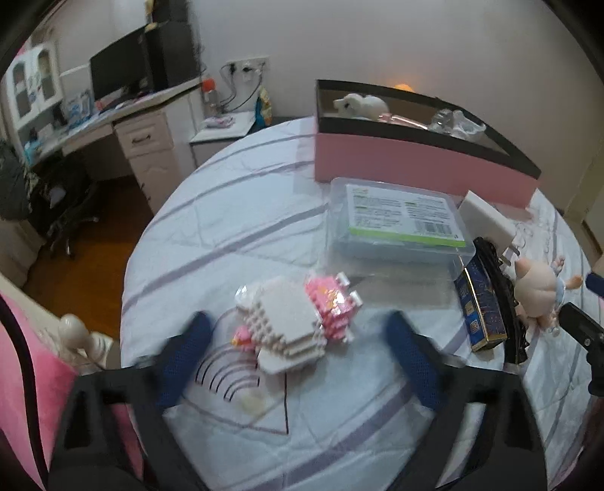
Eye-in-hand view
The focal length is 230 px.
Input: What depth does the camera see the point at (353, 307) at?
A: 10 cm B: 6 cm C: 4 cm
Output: A
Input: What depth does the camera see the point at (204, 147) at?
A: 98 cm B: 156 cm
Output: A
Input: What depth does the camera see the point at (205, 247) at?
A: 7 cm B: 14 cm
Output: B
